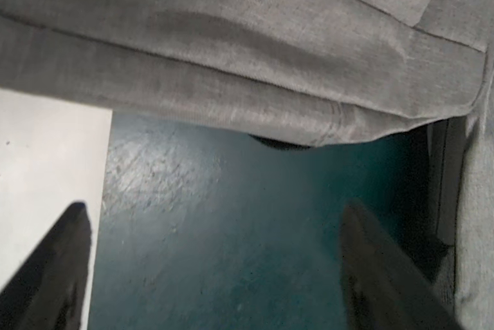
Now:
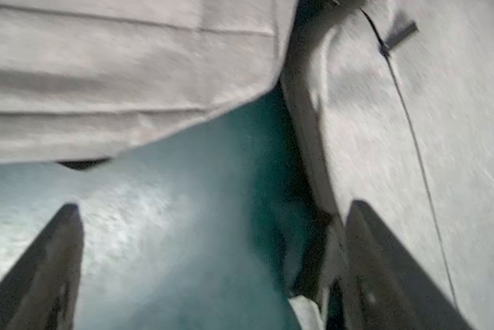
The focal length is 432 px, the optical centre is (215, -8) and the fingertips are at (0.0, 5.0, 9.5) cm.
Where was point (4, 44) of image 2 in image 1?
[260, 0]
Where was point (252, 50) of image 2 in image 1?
[465, 66]
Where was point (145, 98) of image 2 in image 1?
[369, 95]
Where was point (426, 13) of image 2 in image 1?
out of view
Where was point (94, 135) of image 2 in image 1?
[322, 123]
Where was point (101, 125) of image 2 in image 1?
[327, 113]
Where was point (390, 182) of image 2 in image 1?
out of view
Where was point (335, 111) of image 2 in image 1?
[489, 144]
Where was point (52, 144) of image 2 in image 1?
[286, 124]
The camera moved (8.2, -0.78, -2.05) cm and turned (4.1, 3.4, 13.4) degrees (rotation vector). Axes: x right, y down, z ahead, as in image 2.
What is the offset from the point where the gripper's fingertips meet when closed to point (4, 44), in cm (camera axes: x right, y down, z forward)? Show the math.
Match in image 1: (260, 0)
Lens distortion: small
Corrected for the turn = (260, 0) rotated by (-4.1, -3.4, -13.4) degrees = (239, 23)
Disparity in x = 239 − 4 = 235 px
Pixels from centre = 239 − 215 = 24 px
Depth = (focal length × move right − pixels from centre × move ahead) ÷ disparity = (432 × 8.2 − 24 × (-2.05)) ÷ 235 = (3542.4 − (-49.2)) ÷ 235 = 3591.6 ÷ 235 = 15.3 cm
Right of the camera = (x − centre x) × depth ÷ focal length = (4 − 215) × 15.3 ÷ 432 = -7.5 cm
Down from the camera = (y − centre y) × depth ÷ focal length = (44 − (-8)) × 15.3 ÷ 432 = 1.8 cm
Offset = (right, down, depth) − fingertips = (-7.5, 1.8, 15.3) − (0.0, 5.0, 9.5) = (-7.5, -3.2, 5.8) cm
Between the fingers? no
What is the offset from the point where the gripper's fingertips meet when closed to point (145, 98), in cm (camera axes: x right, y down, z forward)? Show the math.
Match in image 1: (369, 95)
Lens distortion: small
Corrected for the turn = (369, 95) rotated by (-4.1, -3.4, -13.4) degrees = (366, 90)
Disparity in x = 366 − 145 = 221 px
Pixels from centre = 366 − 215 = 151 px
Depth = (focal length × move right − pixels from centre × move ahead) ÷ disparity = (432 × 8.2 − 151 × (-2.05)) ÷ 221 = (3542.4 − (-309.55)) ÷ 221 = 3851.95 ÷ 221 = 17.4 cm
Right of the camera ≈ -2.8 cm
Down from the camera ≈ 4.0 cm
Offset = (right, down, depth) − fingertips = (-2.8, 4.0, 17.4) − (0.0, 5.0, 9.5) = (-2.8, -1.0, 7.9) cm
Between the fingers? no
